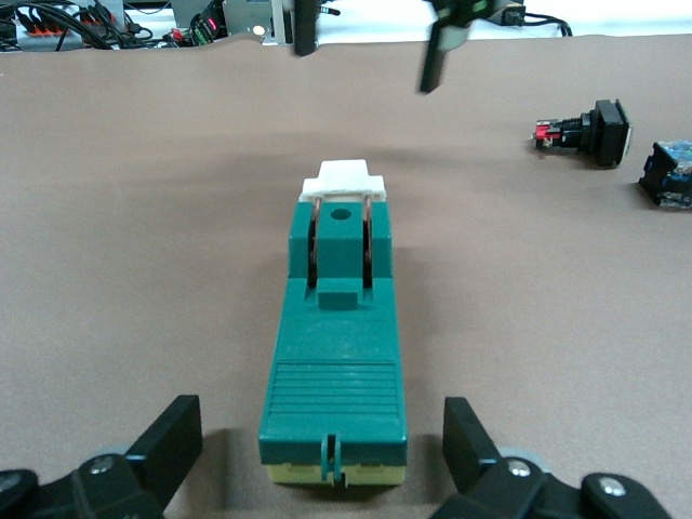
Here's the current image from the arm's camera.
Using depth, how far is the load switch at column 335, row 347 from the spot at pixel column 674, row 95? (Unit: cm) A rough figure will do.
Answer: 49 cm.
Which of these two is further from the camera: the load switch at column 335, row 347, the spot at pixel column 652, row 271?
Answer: The spot at pixel column 652, row 271.
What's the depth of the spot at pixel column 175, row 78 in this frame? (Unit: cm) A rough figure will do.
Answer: 50 cm.
